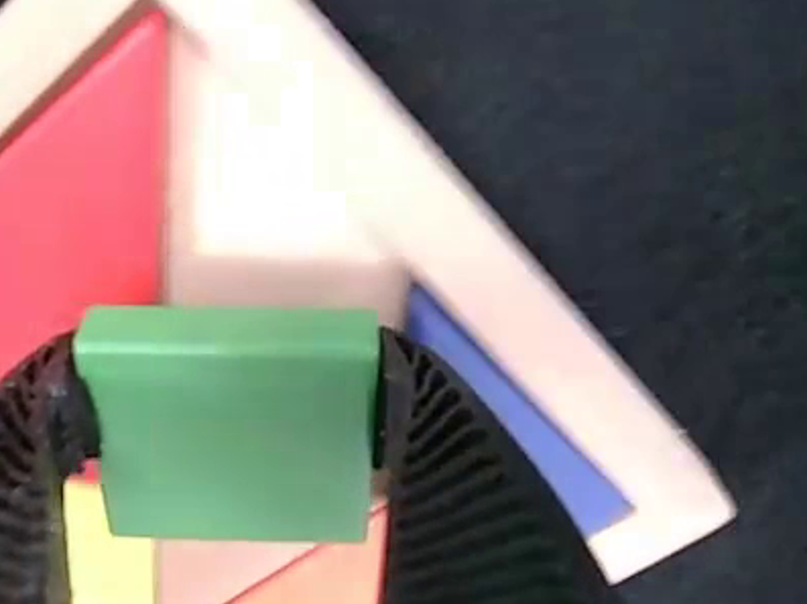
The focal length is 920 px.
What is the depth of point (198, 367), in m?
0.120
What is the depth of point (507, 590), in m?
0.086
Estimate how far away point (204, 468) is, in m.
0.130
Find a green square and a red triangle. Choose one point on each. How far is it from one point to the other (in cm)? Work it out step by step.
Green square: pixel (232, 409), depth ≈ 12.4 cm
Red triangle: pixel (51, 234), depth ≈ 13.0 cm
Difference in the image plane ≈ 3.5 cm
Depth difference = 13.0 - 12.4 = 0.6 cm
Distance = sqrt(difference in the image plane^2 + depth difference^2) = sqrt(3.5^2 + 0.6^2) = 3.6 cm
